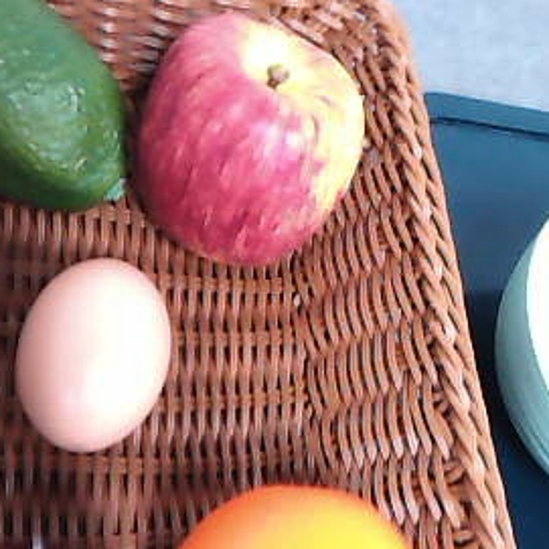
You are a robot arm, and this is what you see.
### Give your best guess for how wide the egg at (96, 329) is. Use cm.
4.3

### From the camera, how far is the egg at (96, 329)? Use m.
0.259

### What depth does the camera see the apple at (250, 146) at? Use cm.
26.9

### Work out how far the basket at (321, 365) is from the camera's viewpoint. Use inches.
12.7

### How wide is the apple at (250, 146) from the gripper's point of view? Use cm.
6.7

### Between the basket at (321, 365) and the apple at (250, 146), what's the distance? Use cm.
8.7

